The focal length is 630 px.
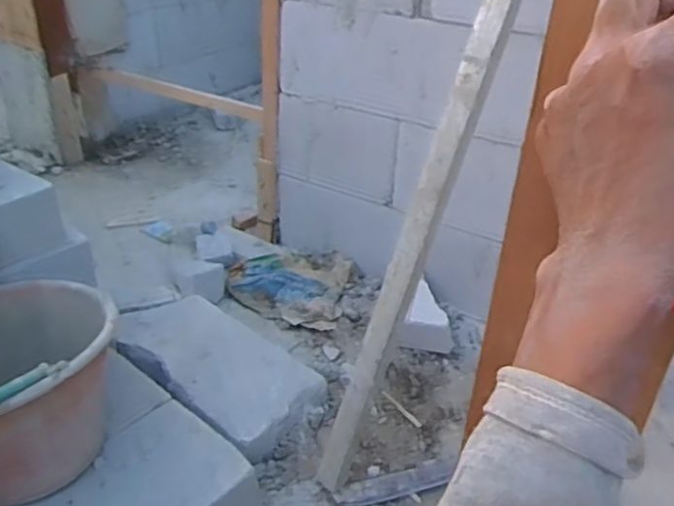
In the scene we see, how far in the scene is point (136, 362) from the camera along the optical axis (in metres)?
1.12

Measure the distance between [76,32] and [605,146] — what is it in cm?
209.0

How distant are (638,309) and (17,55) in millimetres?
2220

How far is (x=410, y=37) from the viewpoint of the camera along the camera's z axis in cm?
121.5

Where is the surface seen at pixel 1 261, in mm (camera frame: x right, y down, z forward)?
(-494, 12, 911)

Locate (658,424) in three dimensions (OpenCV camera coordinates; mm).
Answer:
(606, 323, 1199)

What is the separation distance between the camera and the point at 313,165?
1.48 meters

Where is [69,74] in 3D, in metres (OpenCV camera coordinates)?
(-0.858, -0.573, 1.973)

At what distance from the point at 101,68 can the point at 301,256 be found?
1.08 metres

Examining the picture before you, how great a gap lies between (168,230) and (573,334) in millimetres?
1509

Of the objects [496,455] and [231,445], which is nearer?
[496,455]

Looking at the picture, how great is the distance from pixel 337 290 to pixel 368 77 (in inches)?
19.29

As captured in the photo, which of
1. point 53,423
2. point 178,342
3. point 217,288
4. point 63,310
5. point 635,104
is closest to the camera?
point 635,104

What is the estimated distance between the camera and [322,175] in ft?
4.87

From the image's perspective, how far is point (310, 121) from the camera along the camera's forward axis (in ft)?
4.66

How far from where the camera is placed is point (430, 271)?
133.7 centimetres

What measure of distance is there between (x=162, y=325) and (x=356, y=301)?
0.44m

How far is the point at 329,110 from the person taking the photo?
54.53 inches

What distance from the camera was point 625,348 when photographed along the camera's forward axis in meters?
0.23

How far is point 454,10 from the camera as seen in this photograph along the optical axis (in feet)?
3.85

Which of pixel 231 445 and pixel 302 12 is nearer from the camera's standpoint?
pixel 231 445

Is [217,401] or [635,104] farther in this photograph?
[217,401]

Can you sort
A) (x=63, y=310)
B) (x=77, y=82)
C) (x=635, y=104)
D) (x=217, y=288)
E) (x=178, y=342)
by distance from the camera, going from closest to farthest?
1. (x=635, y=104)
2. (x=63, y=310)
3. (x=178, y=342)
4. (x=217, y=288)
5. (x=77, y=82)
